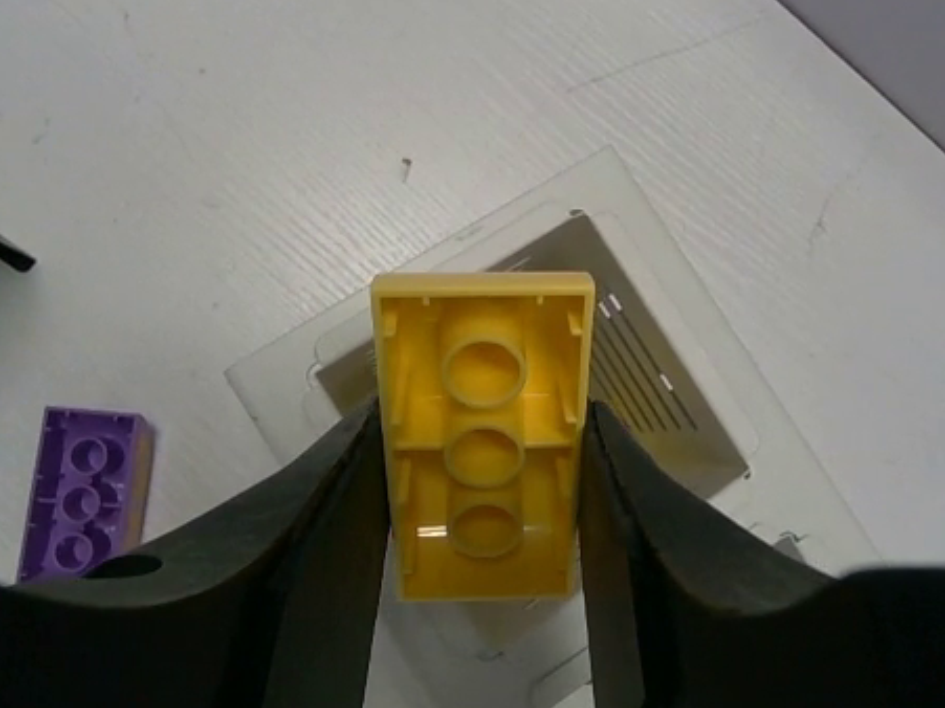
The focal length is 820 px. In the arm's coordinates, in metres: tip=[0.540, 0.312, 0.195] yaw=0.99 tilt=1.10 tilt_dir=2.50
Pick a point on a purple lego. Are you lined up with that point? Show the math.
Purple lego: pixel (95, 453)
Spot straight below the gripper: (487, 419)
Gap right in the image ≈ -0.124 m
Gap up in the image ≈ -0.001 m
Image right, in the arm's axes = (cos(yaw), sin(yaw)) = (cos(0.99), sin(0.99)) = (0.549, 0.836)
Image up, in the arm's axes = (-sin(yaw), cos(yaw)) = (-0.836, 0.549)
Move = gap right · image right + gap up · image up = -0.124 · (0.549, 0.836) + (-0.001) · (-0.836, 0.549) = (-0.067, -0.104) m
Goal = tip + move = (0.540, 0.312) + (-0.067, -0.104) = (0.473, 0.208) m
Distance to move = √((-0.067)² + (-0.104)²) = 0.124 m
Lined up (within 0.02 m)? 0.124 ≥ 0.02, so no
